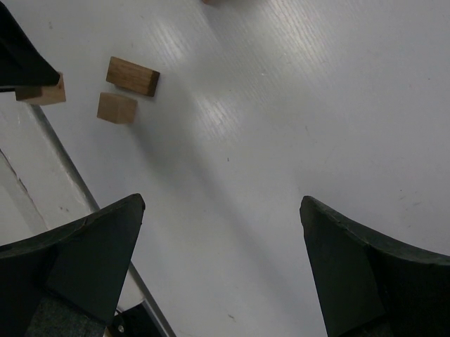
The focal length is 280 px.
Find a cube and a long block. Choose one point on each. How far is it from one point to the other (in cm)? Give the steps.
Cube: pixel (117, 108), depth ~ 30.7 cm
Long block: pixel (132, 76), depth ~ 31.3 cm
Offset in the image plane ~ 4.1 cm
Depth offset = 31.3 - 30.7 = 0.6 cm
Distance = sqrt(offset in the image plane**2 + depth offset**2) = sqrt(4.1**2 + 0.6**2) = 4.1 cm
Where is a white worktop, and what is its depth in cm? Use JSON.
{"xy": [295, 105], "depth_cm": 27.8}
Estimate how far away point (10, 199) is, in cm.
42.2
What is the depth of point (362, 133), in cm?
26.4
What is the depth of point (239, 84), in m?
0.292
